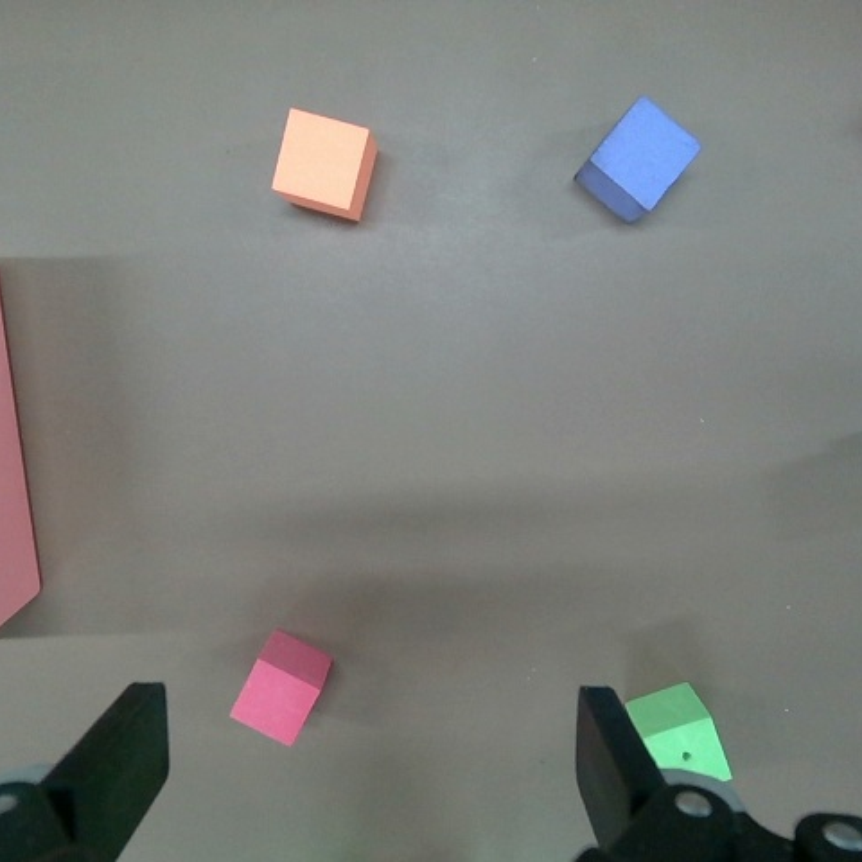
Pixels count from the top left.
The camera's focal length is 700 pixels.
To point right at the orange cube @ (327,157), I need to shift 6 centimetres left and 23 centimetres up.
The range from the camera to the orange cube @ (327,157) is 50 centimetres.
